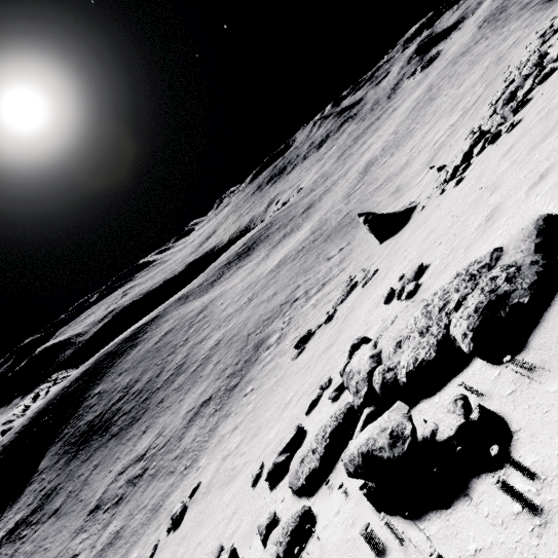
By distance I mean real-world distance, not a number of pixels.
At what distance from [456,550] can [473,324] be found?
1.96 meters

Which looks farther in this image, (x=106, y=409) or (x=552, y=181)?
(x=106, y=409)

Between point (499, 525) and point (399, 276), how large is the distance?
8153 millimetres

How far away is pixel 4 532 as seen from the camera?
33.8 metres

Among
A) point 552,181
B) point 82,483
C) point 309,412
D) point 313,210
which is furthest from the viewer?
point 313,210

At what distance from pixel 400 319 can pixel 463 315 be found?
216 centimetres

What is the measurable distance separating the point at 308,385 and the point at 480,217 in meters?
7.37

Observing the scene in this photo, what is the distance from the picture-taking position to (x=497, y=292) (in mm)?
3506

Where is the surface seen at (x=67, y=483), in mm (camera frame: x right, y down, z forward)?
(-19866, 19070, 32308)

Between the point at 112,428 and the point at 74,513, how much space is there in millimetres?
8664

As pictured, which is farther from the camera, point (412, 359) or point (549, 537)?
point (412, 359)

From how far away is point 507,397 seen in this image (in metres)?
2.80

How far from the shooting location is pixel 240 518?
8.18 metres

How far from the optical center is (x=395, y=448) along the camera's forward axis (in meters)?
3.13

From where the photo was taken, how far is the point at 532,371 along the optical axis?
2.72 metres

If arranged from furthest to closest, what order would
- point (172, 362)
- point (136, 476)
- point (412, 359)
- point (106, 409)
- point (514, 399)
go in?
point (106, 409) → point (172, 362) → point (136, 476) → point (412, 359) → point (514, 399)

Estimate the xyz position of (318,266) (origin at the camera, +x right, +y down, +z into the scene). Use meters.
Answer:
(3.22, -1.09, 27.05)

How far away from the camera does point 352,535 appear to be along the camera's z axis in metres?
3.57

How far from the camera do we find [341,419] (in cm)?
557

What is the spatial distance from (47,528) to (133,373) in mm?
17643

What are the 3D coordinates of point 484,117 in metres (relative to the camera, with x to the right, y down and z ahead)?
(9.41, -7.41, 14.52)

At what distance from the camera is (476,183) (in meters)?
9.44

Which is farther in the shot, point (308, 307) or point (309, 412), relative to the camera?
point (308, 307)
